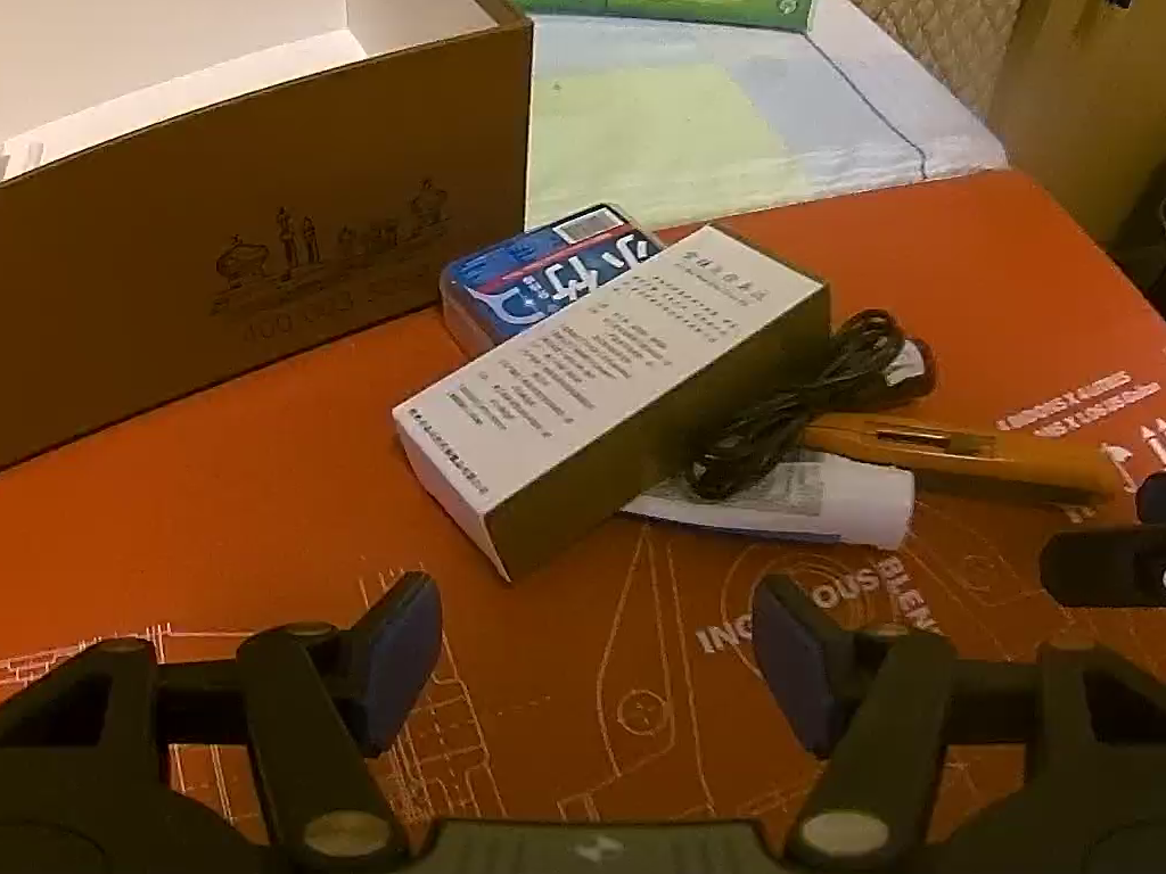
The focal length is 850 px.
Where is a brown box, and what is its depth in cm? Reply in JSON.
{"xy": [227, 120], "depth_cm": 22.7}
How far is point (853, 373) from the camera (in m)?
0.281
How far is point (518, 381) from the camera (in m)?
0.264
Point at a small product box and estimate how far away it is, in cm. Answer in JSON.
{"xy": [563, 423], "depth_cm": 24.9}
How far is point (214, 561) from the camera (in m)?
0.262
